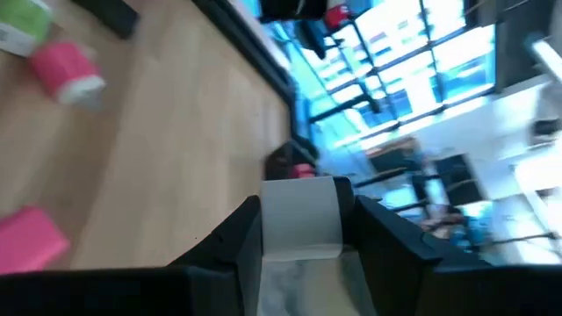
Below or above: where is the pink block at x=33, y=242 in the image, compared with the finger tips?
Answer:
below
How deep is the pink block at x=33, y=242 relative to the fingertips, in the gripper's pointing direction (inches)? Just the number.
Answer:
1.1
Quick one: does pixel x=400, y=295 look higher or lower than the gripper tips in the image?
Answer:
lower
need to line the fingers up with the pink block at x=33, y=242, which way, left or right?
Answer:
left
